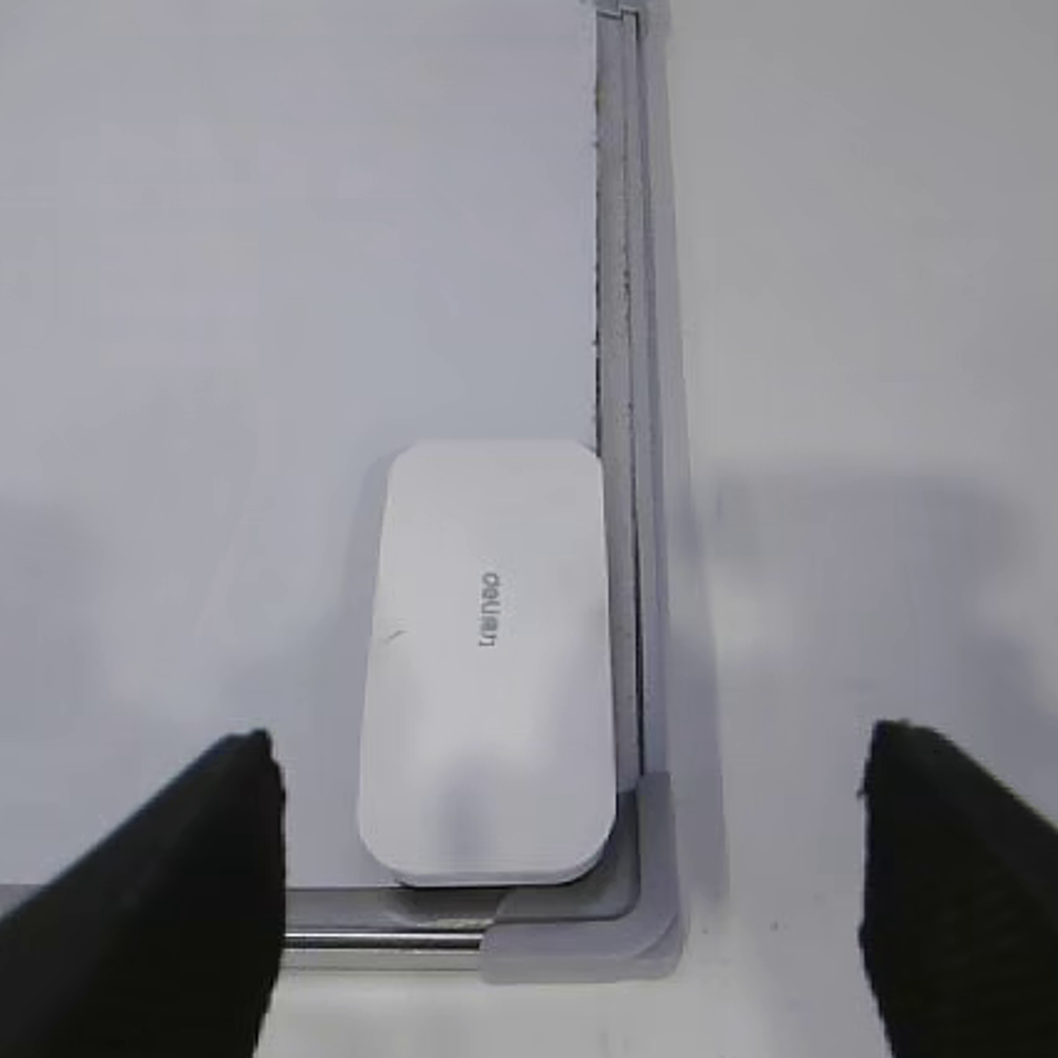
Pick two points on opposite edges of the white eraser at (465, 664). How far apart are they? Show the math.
Real size ~ 6.2 cm
Edge pixels: (366, 664), (612, 664)
Size in the image = 612 - 366 = 246 px
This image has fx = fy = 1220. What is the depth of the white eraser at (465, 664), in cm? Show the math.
Distance = focal length * real size / size in the image = 1220 * 6.2 / 246 = 30.7 cm
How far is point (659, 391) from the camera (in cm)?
39.8
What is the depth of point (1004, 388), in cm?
40.4
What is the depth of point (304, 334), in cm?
40.9
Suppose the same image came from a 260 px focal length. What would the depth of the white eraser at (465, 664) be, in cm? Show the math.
Distance = focal length * real size / size in the image = 260 * 6.2 / 246 = 6.6 cm
